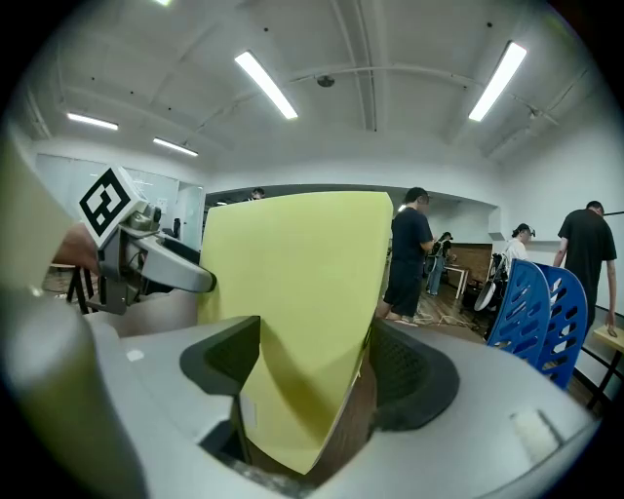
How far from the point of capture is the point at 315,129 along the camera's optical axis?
283.2 cm

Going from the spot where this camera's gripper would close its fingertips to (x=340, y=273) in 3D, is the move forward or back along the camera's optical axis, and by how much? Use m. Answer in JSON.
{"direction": "back", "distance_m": 0.030}

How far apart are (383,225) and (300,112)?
3.61 m

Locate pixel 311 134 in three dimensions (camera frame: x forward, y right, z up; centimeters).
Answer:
(288.0, -7.2, 256.3)

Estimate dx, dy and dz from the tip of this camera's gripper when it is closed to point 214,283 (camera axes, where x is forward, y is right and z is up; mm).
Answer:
(31, -100, 14)

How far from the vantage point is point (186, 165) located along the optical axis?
3.49 m

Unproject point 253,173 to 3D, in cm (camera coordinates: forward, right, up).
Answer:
(353.1, -161.9, 195.8)

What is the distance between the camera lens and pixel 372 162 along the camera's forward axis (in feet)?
8.16

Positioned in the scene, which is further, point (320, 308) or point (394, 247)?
point (394, 247)

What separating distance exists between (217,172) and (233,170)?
880mm

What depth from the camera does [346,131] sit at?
261.3cm

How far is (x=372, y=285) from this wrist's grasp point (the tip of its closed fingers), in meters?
0.06

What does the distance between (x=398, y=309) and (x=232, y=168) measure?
5.19 meters

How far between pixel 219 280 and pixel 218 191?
531.4 centimetres

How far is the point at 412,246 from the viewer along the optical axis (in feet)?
3.76

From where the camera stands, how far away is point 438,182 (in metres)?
2.05

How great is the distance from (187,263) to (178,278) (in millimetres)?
17

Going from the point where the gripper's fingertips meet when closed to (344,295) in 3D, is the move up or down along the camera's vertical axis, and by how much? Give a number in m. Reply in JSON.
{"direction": "up", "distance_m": 0.027}

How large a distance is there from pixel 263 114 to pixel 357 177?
251.1 centimetres

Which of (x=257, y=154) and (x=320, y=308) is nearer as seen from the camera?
(x=320, y=308)

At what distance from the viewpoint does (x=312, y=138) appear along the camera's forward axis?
2886mm

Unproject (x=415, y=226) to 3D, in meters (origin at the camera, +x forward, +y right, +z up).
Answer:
(1.103, 0.861, 0.175)

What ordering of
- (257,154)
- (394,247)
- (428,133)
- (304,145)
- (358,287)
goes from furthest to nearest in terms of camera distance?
(257,154)
(304,145)
(428,133)
(394,247)
(358,287)

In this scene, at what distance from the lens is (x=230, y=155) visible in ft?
12.72

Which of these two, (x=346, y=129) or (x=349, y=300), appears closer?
(x=349, y=300)

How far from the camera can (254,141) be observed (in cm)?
347.8

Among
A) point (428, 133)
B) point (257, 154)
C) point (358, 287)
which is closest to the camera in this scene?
point (358, 287)
